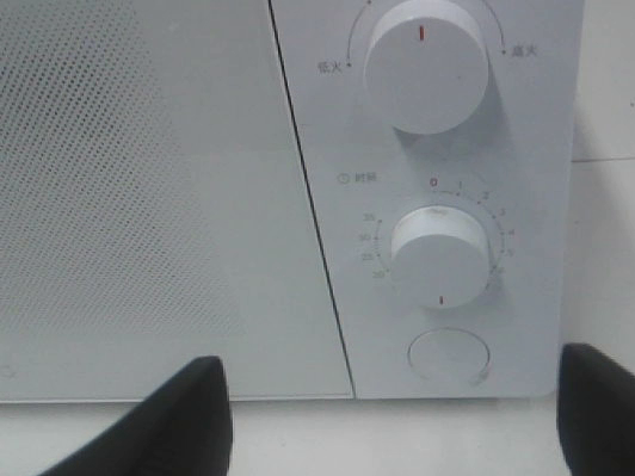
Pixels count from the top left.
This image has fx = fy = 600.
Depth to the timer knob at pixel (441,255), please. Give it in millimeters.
211
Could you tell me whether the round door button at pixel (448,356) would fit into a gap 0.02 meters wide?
No.
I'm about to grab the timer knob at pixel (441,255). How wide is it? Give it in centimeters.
3.5
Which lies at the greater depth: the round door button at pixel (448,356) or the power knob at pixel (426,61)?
round door button
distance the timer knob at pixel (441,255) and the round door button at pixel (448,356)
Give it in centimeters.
7.0
